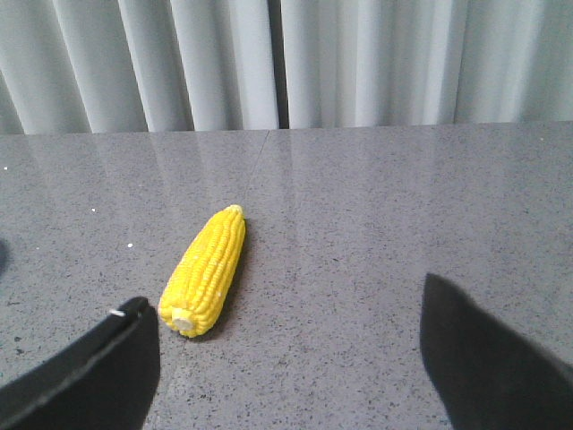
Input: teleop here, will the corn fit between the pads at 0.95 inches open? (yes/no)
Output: no
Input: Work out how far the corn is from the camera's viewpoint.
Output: About 14 inches from the camera.
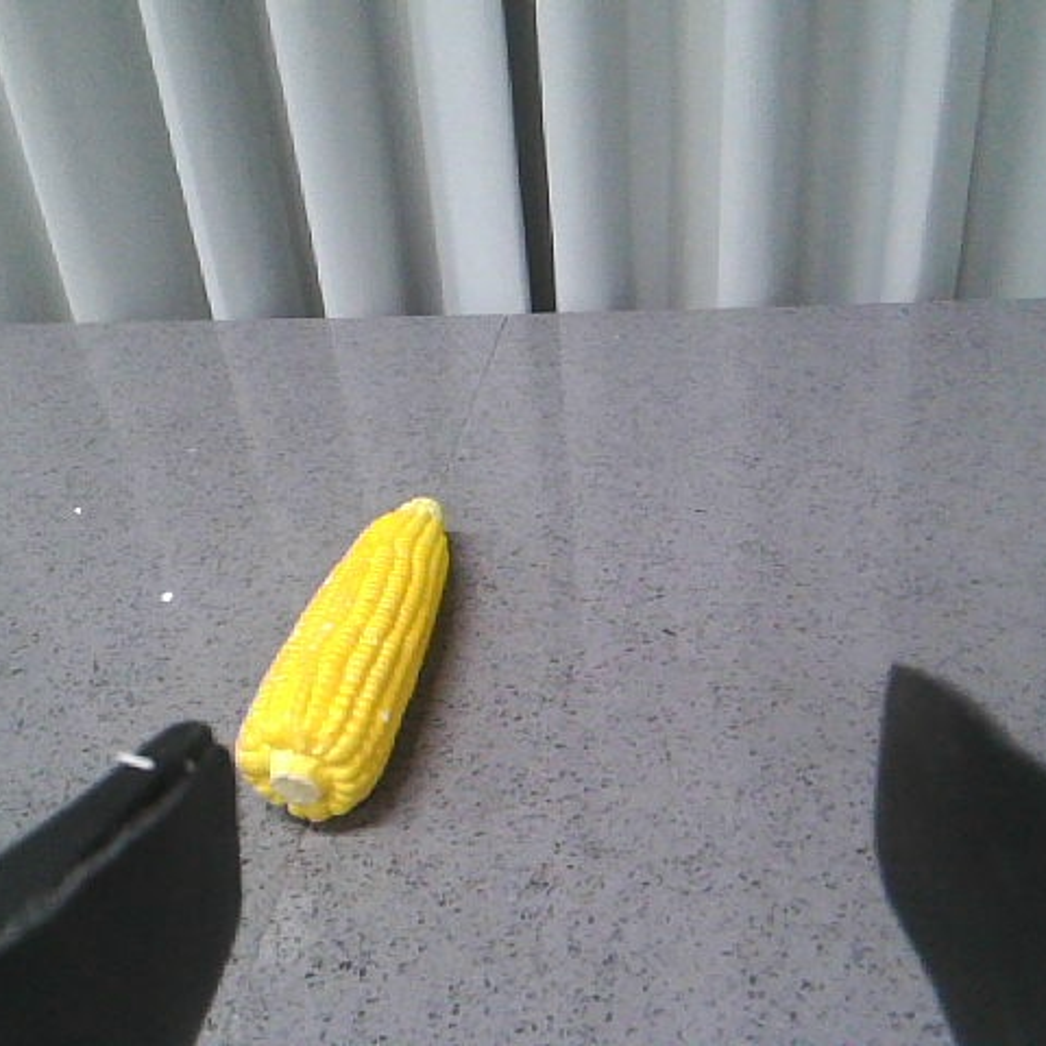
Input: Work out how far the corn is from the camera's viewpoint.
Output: About 14 inches from the camera.
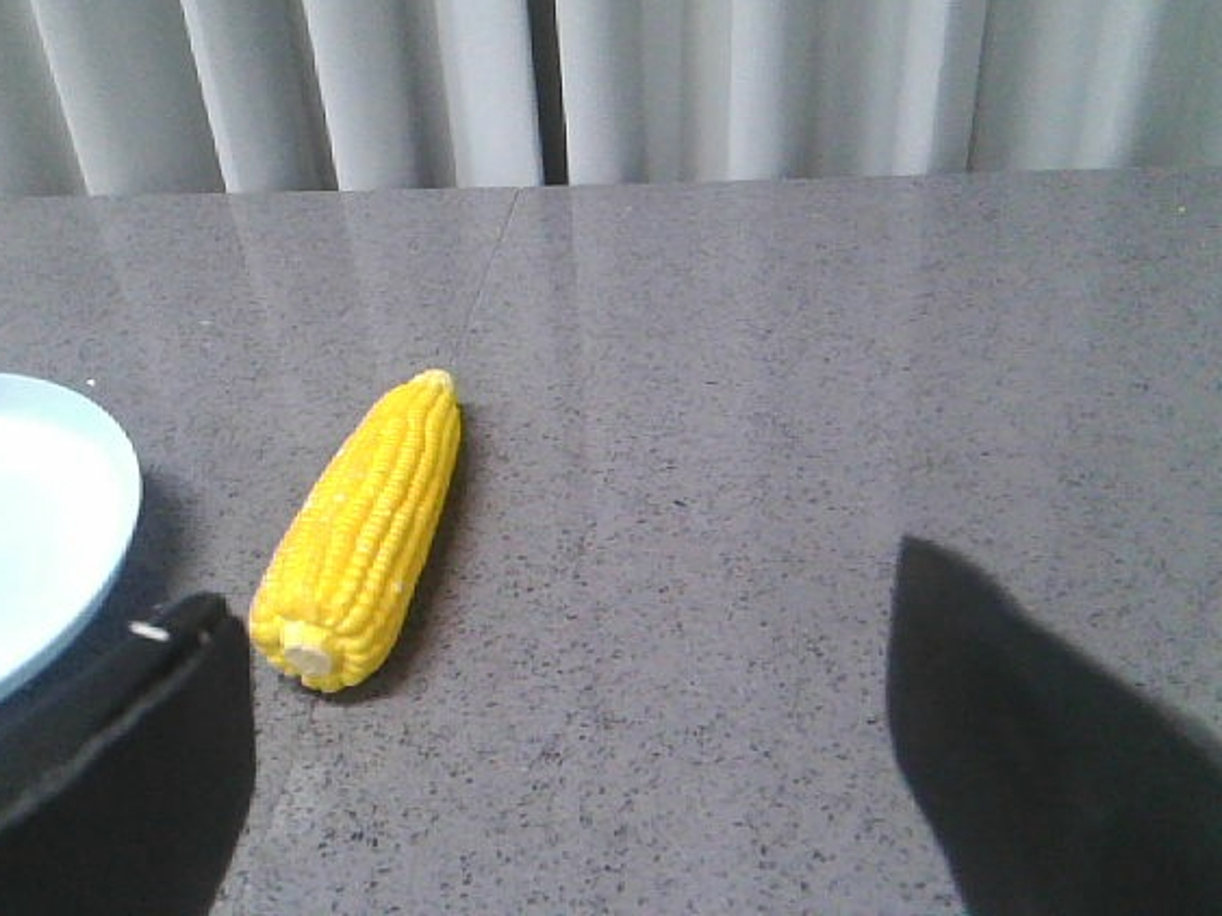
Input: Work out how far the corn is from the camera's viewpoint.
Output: About 14 inches from the camera.
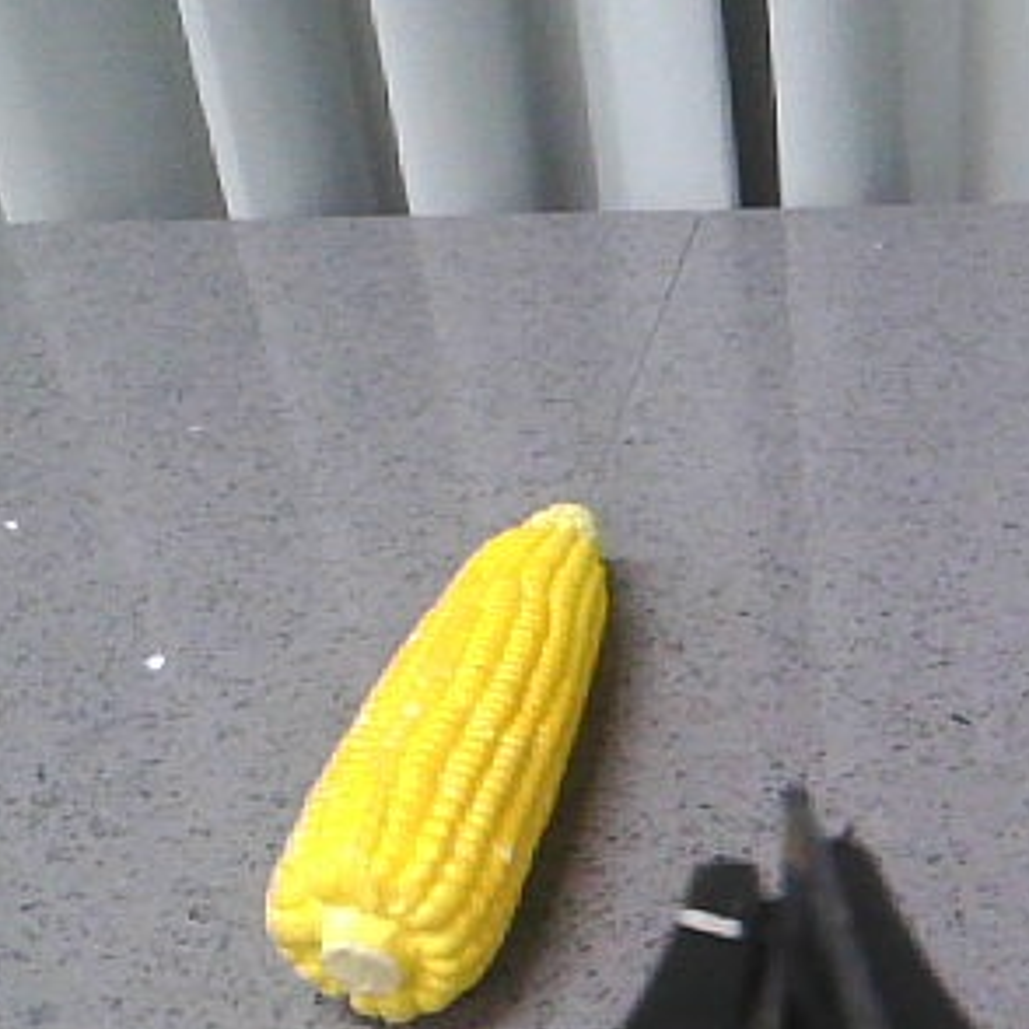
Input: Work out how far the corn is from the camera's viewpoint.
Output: About 14 inches from the camera.
